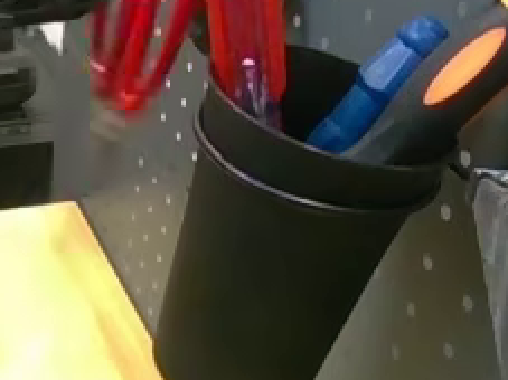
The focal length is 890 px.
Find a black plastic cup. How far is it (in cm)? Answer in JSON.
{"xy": [287, 224], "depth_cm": 26.7}
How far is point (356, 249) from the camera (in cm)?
27.4
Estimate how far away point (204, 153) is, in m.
0.28
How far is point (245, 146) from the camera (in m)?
0.27
